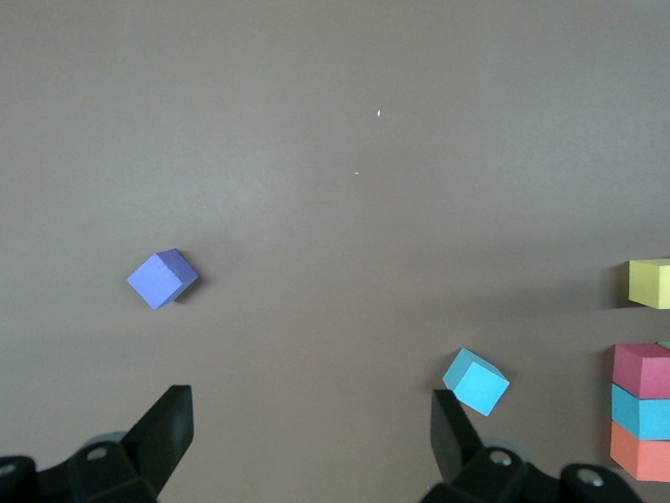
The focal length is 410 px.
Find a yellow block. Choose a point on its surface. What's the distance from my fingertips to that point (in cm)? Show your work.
Where the fingertips would meet: at (312, 409), depth ≈ 16.4 cm
Yellow block: at (650, 275), depth ≈ 55.3 cm
Forward = object depth − fingertip depth = 55.3 − 16.4 = 38.9 cm
Right of the fingertips ≈ 44.0 cm
Down from the fingertips ≈ -3.6 cm
Straight-line distance = √(forward² + right² + down²) = √(38.9² + 44.0² + (-3.6)²) = 58.8 cm
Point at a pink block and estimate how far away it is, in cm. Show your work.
Position in the image: (641, 364)
Edge pixels: (641, 344), (641, 397)
Apparent size = 397 − 344 = 53 px
Physical size ≈ 7.8 cm
Distance from the camera = focal length × physical size ÷ apparent size = 410 × 7.8 ÷ 53 = 60.3 cm
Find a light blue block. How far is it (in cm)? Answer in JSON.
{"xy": [475, 381], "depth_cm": 56.4}
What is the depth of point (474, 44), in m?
0.570
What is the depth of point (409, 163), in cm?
59.2
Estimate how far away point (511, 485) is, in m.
0.094
